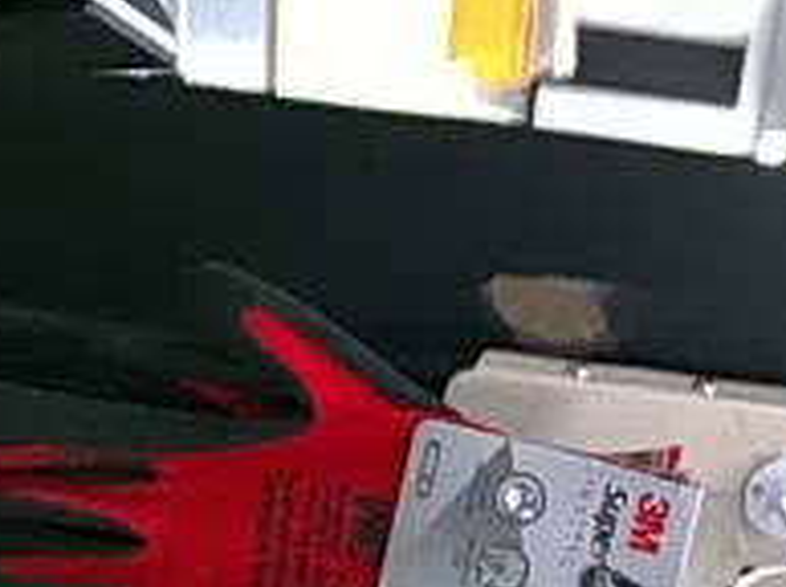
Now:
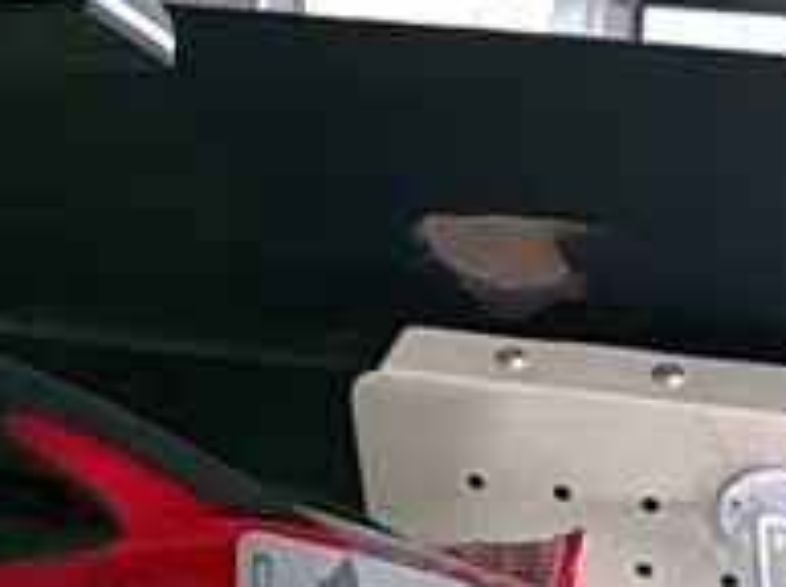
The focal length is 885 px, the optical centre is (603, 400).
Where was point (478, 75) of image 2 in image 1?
[557, 164]
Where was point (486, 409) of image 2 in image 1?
[558, 405]
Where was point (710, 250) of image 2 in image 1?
[724, 308]
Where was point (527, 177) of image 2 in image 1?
[585, 245]
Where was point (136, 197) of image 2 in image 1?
[244, 250]
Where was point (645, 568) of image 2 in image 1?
hidden
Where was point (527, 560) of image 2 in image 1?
[641, 459]
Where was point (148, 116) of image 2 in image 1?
[275, 182]
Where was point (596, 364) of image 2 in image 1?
[646, 378]
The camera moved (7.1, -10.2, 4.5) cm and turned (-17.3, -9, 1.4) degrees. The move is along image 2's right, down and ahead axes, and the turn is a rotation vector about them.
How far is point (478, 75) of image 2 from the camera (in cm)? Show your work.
In image 1: (557, 164)
Lens distortion: small
With the camera's turn undone = (557, 164) rotated by (17.3, 9, -1.4) degrees = (691, -161)
Shift in y = -161 - 75 = -236 px
Pixels from centre = -161 - 400 = -561 px
Depth = (focal length · move down - pixels from centre · move ahead) / shift = (885 · (-10.2) - (-561) · 4.5) / (-236) = (-9027 - (-2524.5)) / (-236) = -6502.5 / (-236) = 27.6 cm
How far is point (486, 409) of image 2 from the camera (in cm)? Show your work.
In image 1: (558, 405)
Lens distortion: small
With the camera's turn undone = (558, 405) rotated by (17.3, 9, -1.4) degrees = (696, 128)
Shift in y = 128 - 409 = -281 px
Pixels from centre = 128 - 400 = -272 px
Depth = (focal length · move down - pixels from centre · move ahead) / shift = (885 · (-10.2) - (-272) · 4.5) / (-281) = (-9027 - (-1224)) / (-281) = -7803 / (-281) = 27.8 cm
